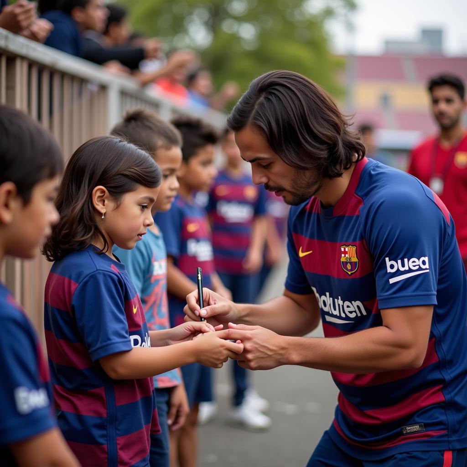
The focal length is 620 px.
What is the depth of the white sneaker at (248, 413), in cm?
537.5
